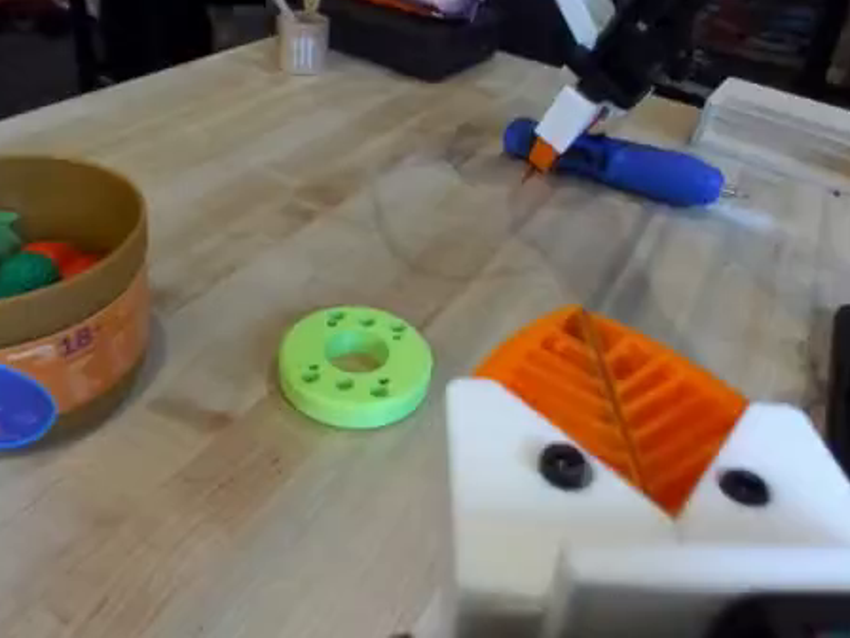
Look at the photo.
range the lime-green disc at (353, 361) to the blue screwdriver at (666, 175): 39 centimeters
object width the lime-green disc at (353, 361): 9 centimeters
